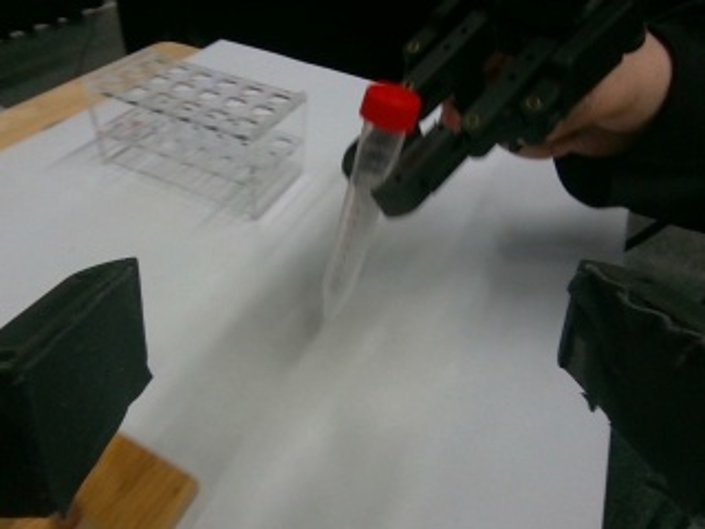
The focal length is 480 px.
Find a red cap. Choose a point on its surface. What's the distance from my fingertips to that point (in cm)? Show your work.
Where the fingertips would meet: at (349, 297), depth ≈ 11.4 cm
Red cap: at (391, 104), depth ≈ 17.1 cm
Ahead = object depth − fingertip depth = 17.1 − 11.4 = 5.7 cm
Right of the fingertips ≈ 2.0 cm
Down from the fingertips ≈ -6.5 cm
Total distance = √(ahead² + right² + down²) = √(5.7² + 2.0² + (-6.5)²) = 8.9 cm
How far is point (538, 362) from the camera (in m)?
0.29
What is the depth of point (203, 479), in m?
0.23
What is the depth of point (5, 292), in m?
0.30
